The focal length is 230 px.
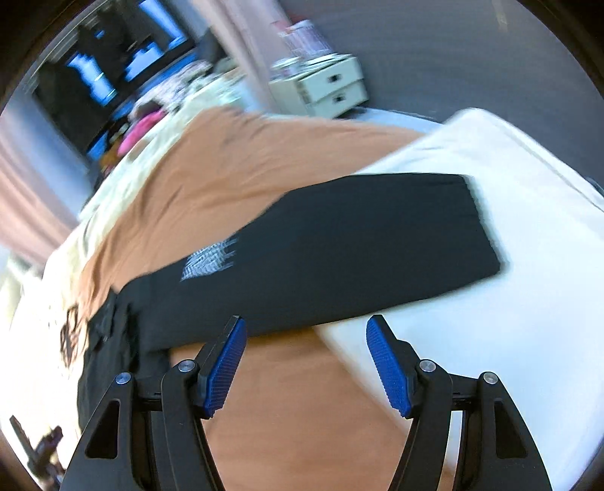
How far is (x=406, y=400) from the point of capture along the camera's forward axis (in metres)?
0.057

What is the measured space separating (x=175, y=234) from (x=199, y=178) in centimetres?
15.7

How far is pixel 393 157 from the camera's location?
22.5 centimetres

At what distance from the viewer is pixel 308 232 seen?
0.217 m

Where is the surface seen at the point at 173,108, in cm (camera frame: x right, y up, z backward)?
(-80.3, 93.3, -102.7)

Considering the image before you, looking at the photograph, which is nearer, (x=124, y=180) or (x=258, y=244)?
(x=258, y=244)

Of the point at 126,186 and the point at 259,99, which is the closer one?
the point at 126,186

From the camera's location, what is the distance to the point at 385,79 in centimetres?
93.2

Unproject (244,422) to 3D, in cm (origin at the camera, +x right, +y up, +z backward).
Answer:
(-5.6, -15.0, -17.4)

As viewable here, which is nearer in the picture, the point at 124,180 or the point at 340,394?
the point at 340,394

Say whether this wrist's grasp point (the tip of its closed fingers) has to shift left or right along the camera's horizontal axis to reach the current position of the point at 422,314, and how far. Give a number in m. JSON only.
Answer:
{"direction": "right", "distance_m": 0.075}

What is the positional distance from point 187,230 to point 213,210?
0.071 meters

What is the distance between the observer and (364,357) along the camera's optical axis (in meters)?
0.147

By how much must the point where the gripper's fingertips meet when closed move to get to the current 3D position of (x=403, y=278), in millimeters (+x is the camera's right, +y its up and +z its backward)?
(69, 24, -26)

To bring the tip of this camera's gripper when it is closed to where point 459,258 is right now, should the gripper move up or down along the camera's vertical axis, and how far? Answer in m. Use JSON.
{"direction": "up", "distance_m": 0.038}

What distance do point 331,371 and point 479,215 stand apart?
175 millimetres

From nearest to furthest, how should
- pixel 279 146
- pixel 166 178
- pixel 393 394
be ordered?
pixel 393 394, pixel 279 146, pixel 166 178

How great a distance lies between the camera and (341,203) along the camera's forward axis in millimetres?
217

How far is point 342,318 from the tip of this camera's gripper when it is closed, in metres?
0.045

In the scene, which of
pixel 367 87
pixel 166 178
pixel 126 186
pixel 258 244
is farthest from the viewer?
pixel 367 87

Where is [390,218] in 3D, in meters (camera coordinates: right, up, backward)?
(0.072, 0.036, -0.184)

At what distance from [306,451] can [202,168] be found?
0.589 meters

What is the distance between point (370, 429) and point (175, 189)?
644 millimetres

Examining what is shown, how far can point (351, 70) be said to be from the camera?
949 millimetres

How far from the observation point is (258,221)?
263 millimetres

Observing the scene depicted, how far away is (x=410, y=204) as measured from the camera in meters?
0.181

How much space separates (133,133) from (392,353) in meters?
1.767
